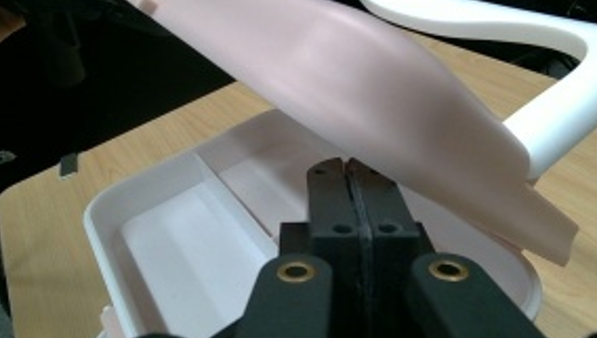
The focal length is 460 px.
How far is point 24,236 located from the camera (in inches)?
18.83

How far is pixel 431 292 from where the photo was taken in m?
0.064

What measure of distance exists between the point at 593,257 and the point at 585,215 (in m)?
0.044

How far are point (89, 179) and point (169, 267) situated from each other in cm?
32.6

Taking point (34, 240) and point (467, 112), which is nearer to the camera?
point (467, 112)

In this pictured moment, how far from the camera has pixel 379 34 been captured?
0.079 m

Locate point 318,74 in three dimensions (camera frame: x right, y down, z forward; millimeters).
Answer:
(4, -17, 82)

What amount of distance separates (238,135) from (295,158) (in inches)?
1.67

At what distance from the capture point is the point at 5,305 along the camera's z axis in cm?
42.7

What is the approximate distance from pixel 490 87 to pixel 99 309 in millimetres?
473

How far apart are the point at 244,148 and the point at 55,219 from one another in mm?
284

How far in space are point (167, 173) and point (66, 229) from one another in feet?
0.780

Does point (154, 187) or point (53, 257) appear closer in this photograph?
point (154, 187)

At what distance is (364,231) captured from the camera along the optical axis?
0.080 meters

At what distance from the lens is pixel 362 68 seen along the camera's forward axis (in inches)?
3.13

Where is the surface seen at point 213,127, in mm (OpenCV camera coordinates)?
(-107, -53, 580)

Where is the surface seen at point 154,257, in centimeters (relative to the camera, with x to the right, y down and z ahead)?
(-8.5, 5.2, 27.2)

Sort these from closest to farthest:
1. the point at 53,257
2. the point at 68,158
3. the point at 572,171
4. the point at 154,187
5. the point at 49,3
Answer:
1. the point at 49,3
2. the point at 154,187
3. the point at 572,171
4. the point at 53,257
5. the point at 68,158

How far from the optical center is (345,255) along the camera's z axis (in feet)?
0.254

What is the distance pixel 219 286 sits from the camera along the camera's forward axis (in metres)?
0.247

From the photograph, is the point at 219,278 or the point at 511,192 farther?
the point at 219,278

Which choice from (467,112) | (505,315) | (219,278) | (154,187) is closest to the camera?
(505,315)

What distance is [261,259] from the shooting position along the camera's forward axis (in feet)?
0.830
